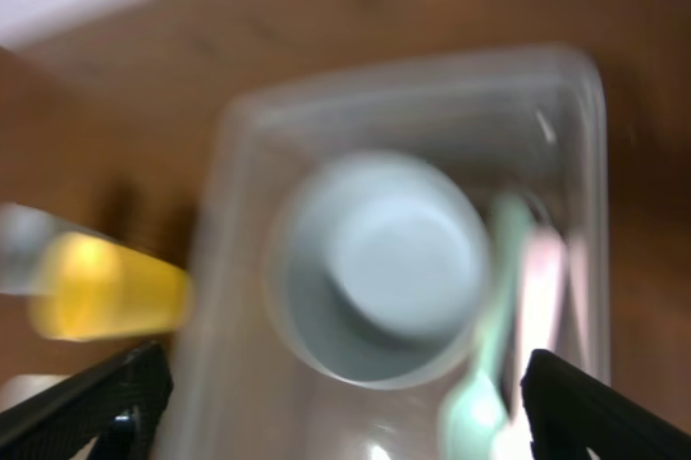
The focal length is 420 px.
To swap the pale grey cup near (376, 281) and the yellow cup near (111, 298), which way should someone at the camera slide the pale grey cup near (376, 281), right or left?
left
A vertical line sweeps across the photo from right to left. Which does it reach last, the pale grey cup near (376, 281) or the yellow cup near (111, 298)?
the yellow cup
